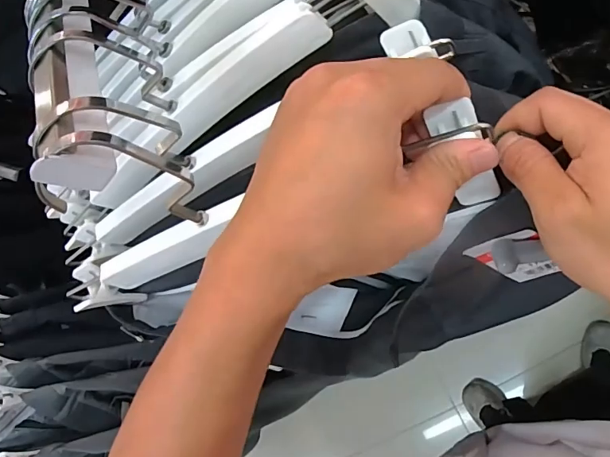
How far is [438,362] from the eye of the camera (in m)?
1.28

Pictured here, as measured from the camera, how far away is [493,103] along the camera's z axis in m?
0.25

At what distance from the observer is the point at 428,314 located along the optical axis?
0.48 metres

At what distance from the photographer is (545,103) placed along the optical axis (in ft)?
0.64

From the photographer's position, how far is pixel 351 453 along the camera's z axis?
150.4 centimetres

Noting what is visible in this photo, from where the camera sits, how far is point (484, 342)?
4.217 ft

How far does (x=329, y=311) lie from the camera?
16.37 inches

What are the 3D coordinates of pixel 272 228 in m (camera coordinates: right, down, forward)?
(-0.012, 0.000, 0.180)

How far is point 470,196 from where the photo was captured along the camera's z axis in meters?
0.24

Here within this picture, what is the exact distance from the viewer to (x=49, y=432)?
0.61 meters
